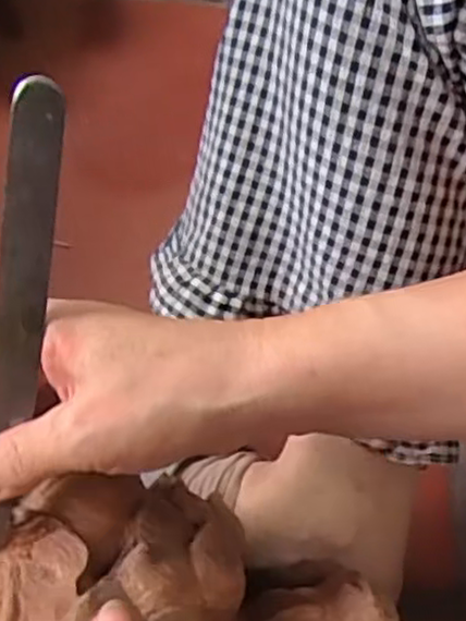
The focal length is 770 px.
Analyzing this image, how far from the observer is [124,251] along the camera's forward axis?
1.980 feet

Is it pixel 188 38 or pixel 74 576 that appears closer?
pixel 74 576

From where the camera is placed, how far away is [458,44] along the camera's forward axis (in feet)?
0.94

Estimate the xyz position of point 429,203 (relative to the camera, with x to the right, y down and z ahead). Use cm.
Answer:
(8.1, -4.5, 32.4)

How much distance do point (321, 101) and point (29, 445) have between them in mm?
176

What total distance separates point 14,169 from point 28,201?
0.01m

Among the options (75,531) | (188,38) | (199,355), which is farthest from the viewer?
(188,38)

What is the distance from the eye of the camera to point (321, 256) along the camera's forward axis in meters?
0.35

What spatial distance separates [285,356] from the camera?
0.27 metres

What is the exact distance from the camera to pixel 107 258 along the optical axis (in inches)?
23.60

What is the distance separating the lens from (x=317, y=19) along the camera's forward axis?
302 millimetres

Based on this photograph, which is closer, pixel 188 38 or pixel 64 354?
pixel 64 354

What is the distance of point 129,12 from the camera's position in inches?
27.68

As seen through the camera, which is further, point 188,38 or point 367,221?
point 188,38

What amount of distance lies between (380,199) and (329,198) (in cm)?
2.2

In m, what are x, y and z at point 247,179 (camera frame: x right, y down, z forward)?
(0.007, -0.063, 0.363)

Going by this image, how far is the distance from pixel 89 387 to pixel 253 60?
17.3cm

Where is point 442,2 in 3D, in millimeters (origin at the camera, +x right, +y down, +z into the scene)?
(75, -111, 277)

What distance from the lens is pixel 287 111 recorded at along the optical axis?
13.11 inches

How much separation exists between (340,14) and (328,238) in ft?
0.30

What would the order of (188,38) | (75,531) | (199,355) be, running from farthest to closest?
1. (188,38)
2. (75,531)
3. (199,355)

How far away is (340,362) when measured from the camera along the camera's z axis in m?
0.27

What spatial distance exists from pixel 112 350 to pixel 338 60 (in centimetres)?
14.5
